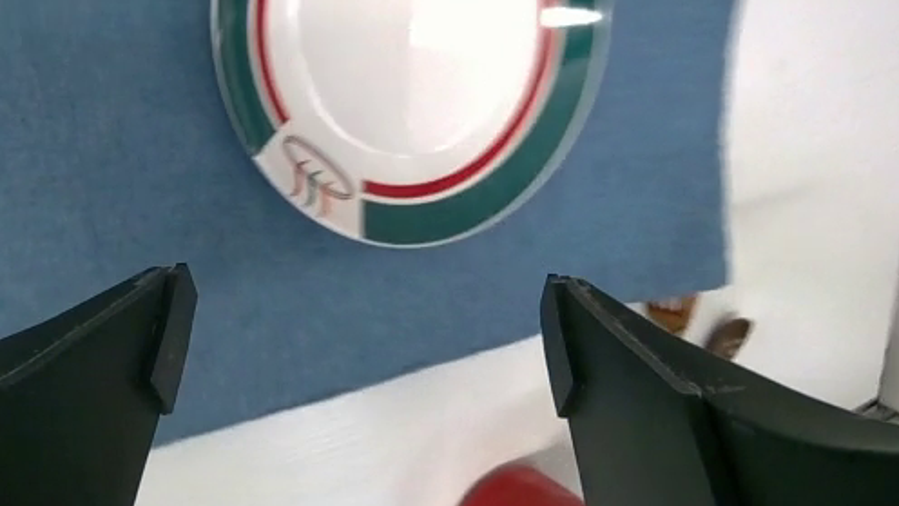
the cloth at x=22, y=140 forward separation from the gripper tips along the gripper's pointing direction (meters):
0.095
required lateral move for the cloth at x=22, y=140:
left
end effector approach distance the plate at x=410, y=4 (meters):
0.190
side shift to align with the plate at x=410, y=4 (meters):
right: 0.013
